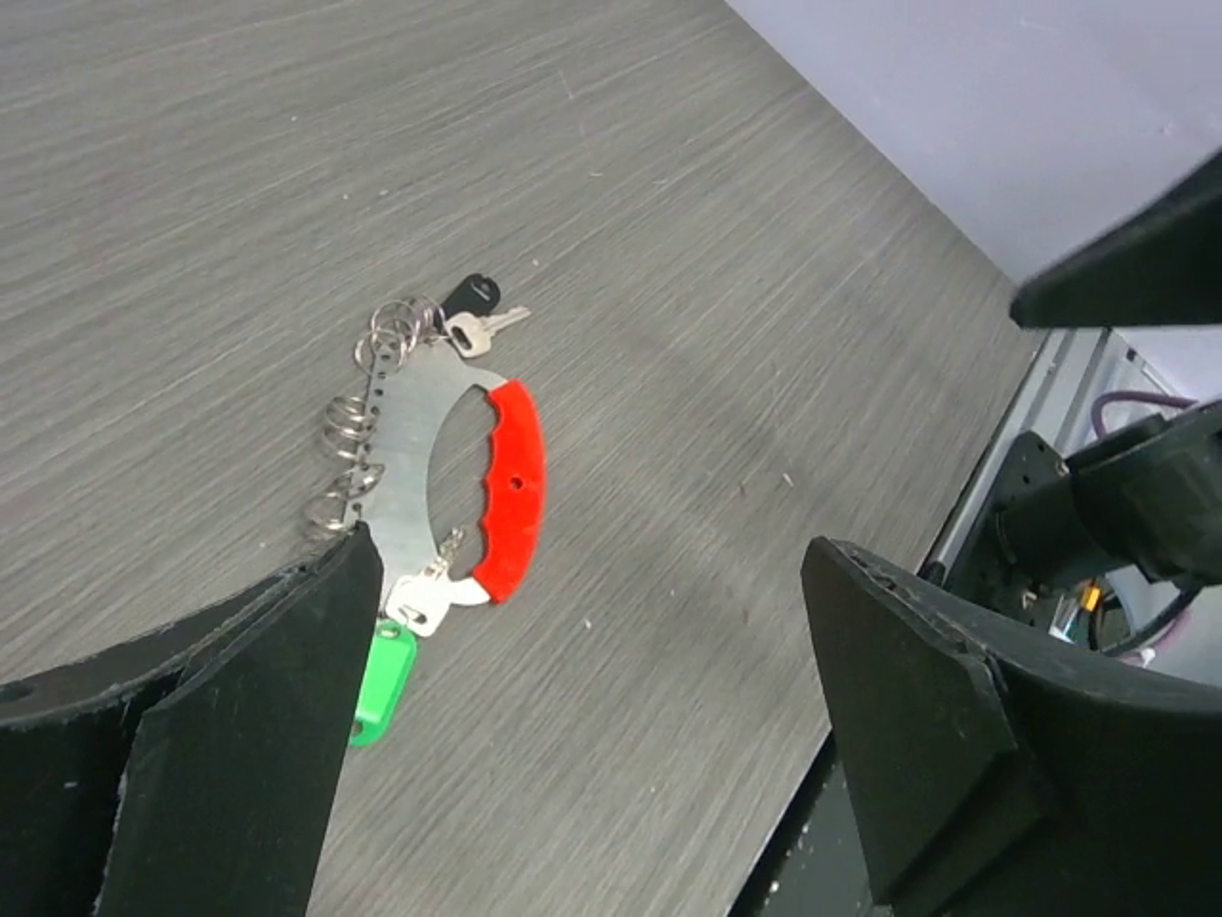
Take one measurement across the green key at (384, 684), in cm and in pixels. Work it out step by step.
Actual span ≈ 4.6 cm
Opposite edges: (370, 744), (399, 625)
Span in pixels = √((399 − 370)² + (744 − 625)²) = 122 px
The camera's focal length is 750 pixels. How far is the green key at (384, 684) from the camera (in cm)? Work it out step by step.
Distance = focal length × actual span ÷ span in pixels = 750 × 4.6 ÷ 122 = 28.3 cm
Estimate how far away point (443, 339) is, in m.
0.384
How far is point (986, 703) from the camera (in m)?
0.081
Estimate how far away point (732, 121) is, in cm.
57.6
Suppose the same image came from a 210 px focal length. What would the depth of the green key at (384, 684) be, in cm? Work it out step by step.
Distance = focal length × actual span ÷ span in pixels = 210 × 4.6 ÷ 122 = 7.9 cm
